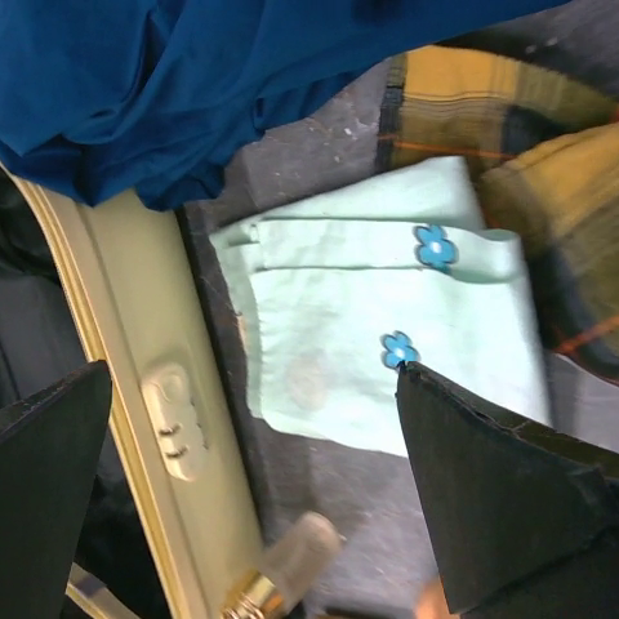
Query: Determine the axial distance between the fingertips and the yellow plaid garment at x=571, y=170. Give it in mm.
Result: Approximately 72mm.
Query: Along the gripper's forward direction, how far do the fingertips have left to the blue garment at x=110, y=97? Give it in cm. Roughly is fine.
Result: 13cm forward.
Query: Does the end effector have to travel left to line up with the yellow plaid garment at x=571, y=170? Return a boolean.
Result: false
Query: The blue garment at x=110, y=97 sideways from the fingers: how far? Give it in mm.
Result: Approximately 63mm to the left.
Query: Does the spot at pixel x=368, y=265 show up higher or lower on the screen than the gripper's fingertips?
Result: In the camera image, the spot at pixel x=368, y=265 appears higher than the gripper's fingertips.
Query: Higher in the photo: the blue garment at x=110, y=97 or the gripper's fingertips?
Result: In the photo, the blue garment at x=110, y=97 appears higher than the gripper's fingertips.
